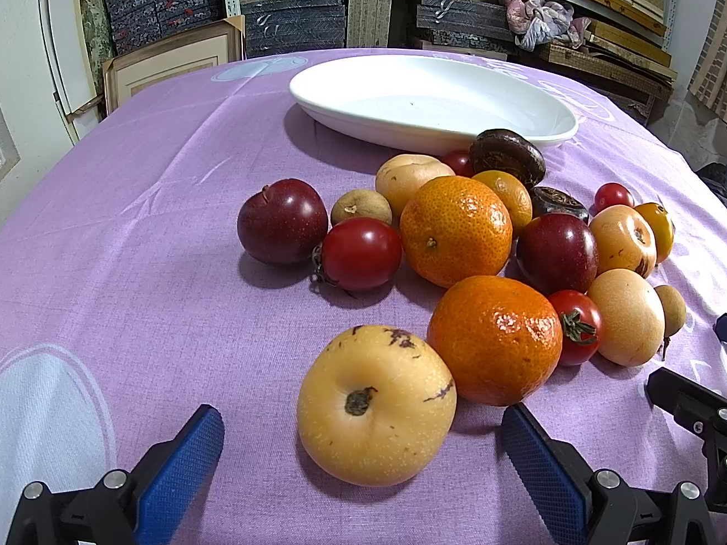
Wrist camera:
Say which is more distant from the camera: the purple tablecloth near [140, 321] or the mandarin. The purple tablecloth.
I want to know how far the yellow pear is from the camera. 3.3 inches.
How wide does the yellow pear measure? 1.7 inches.
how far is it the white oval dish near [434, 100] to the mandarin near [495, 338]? 11.8 inches.
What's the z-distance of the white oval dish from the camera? 11.5 inches.
